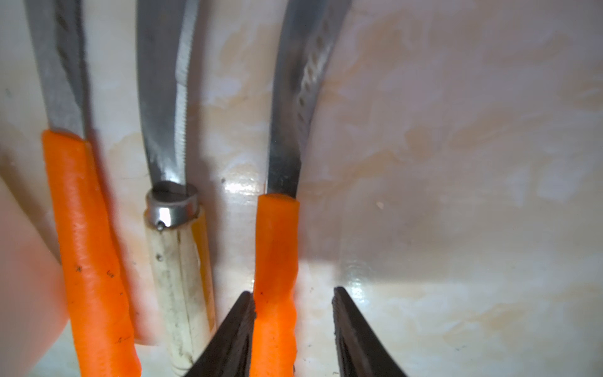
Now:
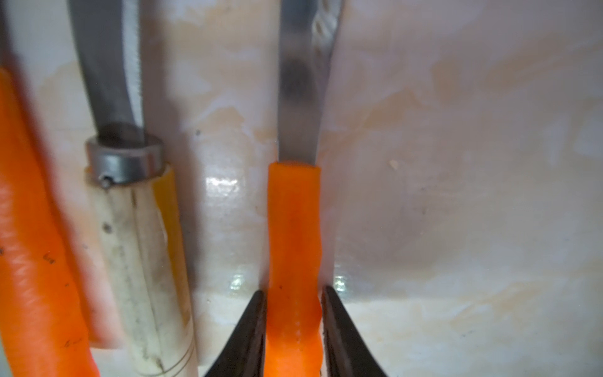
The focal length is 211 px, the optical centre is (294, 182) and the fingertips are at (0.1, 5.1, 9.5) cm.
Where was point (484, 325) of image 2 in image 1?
[475, 340]
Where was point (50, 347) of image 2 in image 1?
[108, 342]
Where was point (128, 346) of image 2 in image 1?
[167, 344]
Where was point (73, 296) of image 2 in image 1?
[124, 302]
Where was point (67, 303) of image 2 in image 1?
[121, 308]
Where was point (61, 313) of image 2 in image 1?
[117, 316]
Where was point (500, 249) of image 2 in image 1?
[481, 274]
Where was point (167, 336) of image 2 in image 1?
[197, 338]
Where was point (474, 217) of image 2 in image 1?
[454, 247]
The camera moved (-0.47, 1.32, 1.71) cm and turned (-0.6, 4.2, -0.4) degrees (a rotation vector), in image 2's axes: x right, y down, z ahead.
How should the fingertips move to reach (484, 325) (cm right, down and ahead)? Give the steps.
In image 1: (475, 340)
Lens distortion: small
Without the rotation = (475, 340) rotated by (0.6, -4.2, 0.4) degrees = (448, 329)
Shift in x = 448 - 484 = -36 px
Pixels from centre = 448 - 294 = 154 px
Depth = (focal length * move right - pixels from centre * move ahead) / shift = (211 * (-0.47) - 154 * 1.71) / (-36) = (-99.17 - 263.34) / (-36) = -362.51 / (-36) = 10.1 cm
Right of the camera ≈ 9.1 cm
Down from the camera ≈ 6.4 cm
From the fingertips = (right, down, depth) - fingertips = (9.1, 6.4, 10.1) - (0.1, 5.1, 9.5) = (9.0, 1.3, 0.6) cm
Between the fingers? no
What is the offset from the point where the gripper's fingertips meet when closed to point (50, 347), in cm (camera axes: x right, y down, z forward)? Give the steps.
In image 1: (108, 342)
Lens distortion: small
Without the rotation = (108, 342) rotated by (0.6, -4.2, 0.4) degrees = (79, 348)
Shift in x = 79 - 50 = 29 px
Pixels from centre = 79 - 294 = -215 px
Depth = (focal length * move right - pixels from centre * move ahead) / shift = (211 * (-0.47) - (-215) * 1.71) / 29 = (-99.17 - (-367.65)) / 29 = 268.48 / 29 = 9.3 cm
Right of the camera ≈ -10.7 cm
Down from the camera ≈ 6.8 cm
From the fingertips = (right, down, depth) - fingertips = (-10.7, 6.8, 9.3) - (0.1, 5.1, 9.5) = (-10.8, 1.7, -0.2) cm
Between the fingers? no
